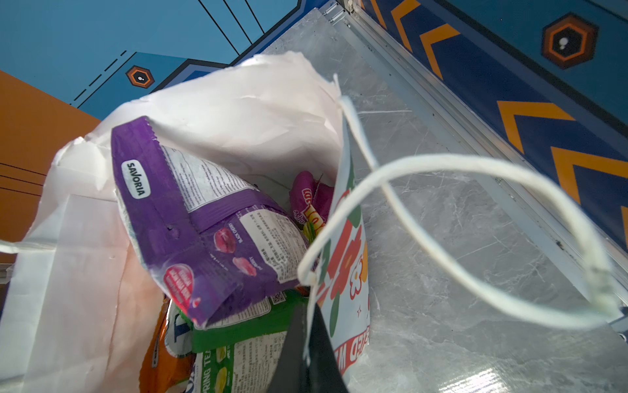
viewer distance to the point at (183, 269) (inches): 3.9
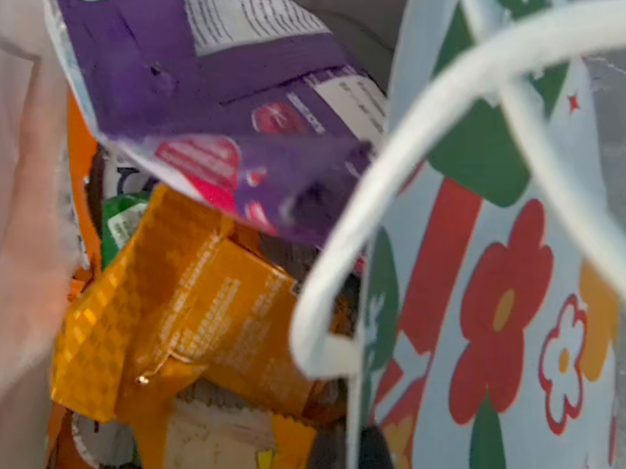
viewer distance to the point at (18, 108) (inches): 6.9
